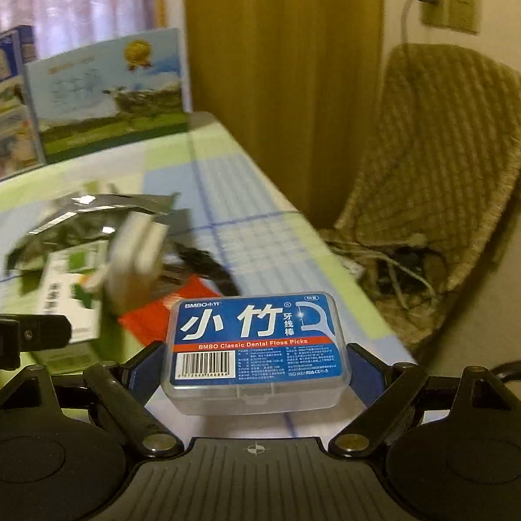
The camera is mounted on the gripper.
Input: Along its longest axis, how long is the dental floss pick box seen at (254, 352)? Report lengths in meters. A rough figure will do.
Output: The longest measurement of the dental floss pick box seen at (254, 352) is around 0.07 metres.
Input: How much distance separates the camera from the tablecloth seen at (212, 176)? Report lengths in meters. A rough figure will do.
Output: Looking through the camera, the tablecloth seen at (212, 176) is about 0.42 metres away.
